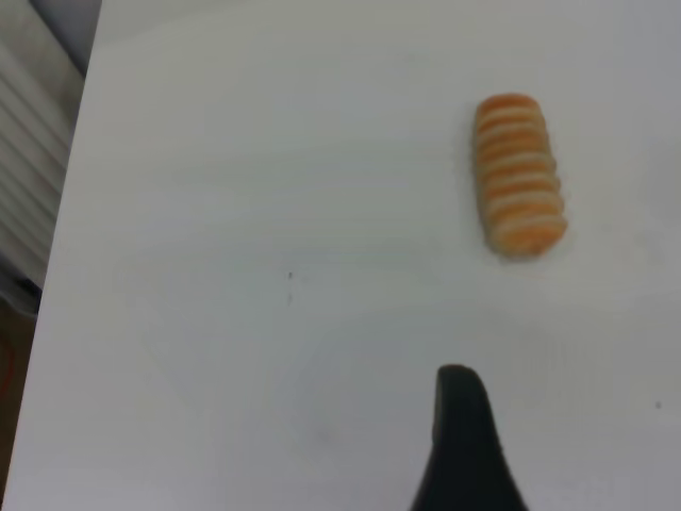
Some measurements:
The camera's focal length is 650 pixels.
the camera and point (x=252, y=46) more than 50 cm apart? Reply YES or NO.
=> YES
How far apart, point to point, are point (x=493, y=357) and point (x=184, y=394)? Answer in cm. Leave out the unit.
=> 24.1
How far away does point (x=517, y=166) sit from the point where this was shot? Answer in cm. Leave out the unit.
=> 52.9
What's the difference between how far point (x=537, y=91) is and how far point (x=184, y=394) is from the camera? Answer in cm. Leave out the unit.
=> 9.4
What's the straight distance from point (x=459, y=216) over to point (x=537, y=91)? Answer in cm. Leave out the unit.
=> 15.1
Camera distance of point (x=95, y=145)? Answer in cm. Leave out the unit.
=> 61.7
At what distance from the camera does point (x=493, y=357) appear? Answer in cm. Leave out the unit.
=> 50.3
